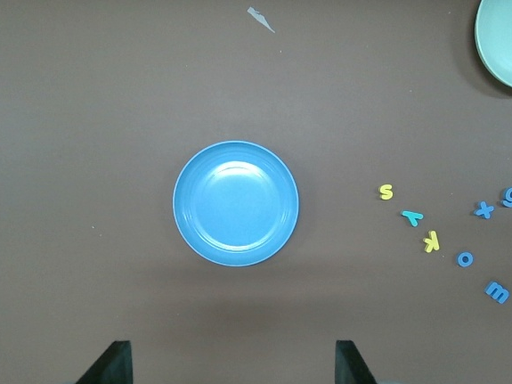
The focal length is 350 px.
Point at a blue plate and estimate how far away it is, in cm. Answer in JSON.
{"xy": [235, 203], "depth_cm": 56.0}
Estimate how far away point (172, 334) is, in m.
0.589
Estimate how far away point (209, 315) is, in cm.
58.5
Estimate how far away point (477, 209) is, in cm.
56.5
